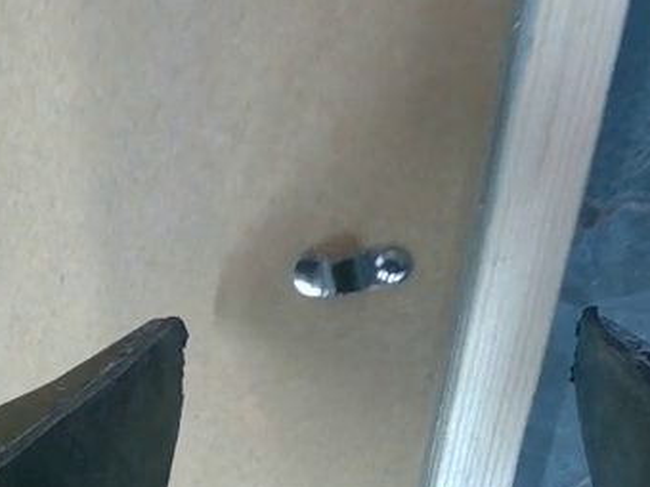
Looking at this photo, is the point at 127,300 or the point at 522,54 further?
the point at 127,300

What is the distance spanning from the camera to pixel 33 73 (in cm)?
15.9

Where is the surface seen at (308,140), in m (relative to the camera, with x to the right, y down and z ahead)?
(-0.003, -0.019, 0.153)

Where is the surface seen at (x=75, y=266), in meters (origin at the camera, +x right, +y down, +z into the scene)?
(-0.050, 0.005, 0.171)

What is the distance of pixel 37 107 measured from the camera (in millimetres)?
161

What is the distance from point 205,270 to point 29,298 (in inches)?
1.54

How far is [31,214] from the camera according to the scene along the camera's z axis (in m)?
0.169

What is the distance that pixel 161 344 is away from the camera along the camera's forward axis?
0.134 meters

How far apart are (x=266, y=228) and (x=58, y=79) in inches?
1.88

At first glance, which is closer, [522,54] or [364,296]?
[522,54]

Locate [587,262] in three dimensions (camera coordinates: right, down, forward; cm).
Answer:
(5.1, 0.4, 15.8)

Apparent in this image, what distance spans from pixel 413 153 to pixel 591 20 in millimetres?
39

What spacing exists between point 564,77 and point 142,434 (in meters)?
0.086

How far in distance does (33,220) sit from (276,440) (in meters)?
0.067

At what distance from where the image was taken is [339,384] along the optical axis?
0.551 feet

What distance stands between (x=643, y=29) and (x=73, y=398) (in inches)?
4.35

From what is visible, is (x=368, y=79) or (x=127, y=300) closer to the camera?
(x=368, y=79)

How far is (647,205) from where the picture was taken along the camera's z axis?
0.152 meters

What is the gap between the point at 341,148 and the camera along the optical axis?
152 millimetres

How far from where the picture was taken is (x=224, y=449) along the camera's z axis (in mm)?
179

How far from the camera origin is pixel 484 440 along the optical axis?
0.517ft
